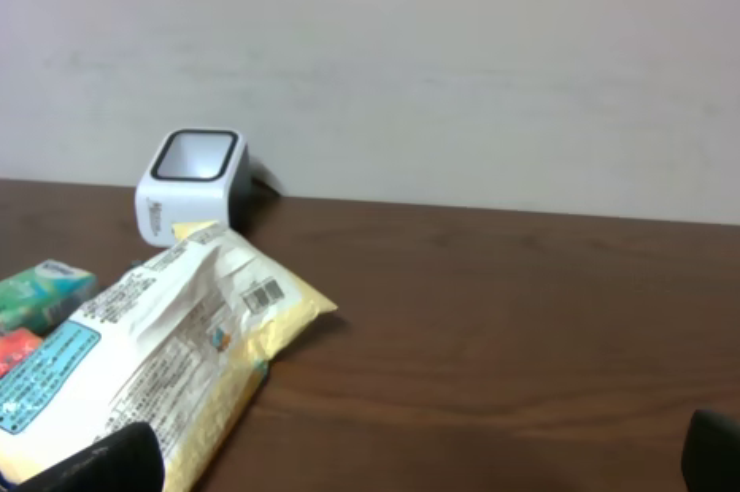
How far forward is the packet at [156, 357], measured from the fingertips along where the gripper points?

Around 0.158 meters forward.

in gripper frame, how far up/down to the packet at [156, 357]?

Move 0.081 meters down.

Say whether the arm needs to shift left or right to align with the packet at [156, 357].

Left, as far as I can tell.

